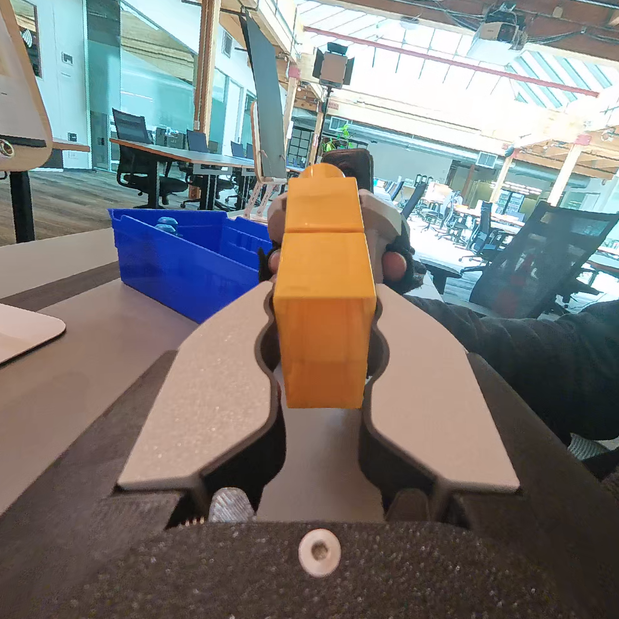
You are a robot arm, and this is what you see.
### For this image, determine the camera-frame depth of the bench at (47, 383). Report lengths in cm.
29.9

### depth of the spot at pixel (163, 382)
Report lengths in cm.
8.3

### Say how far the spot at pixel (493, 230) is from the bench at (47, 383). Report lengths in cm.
502.7

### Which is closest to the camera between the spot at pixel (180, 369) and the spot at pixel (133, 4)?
spot at pixel (180, 369)

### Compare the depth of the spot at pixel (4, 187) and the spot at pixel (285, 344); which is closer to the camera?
spot at pixel (285, 344)

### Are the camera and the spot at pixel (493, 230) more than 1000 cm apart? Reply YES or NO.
NO

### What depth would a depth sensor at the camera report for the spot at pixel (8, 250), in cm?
54.0

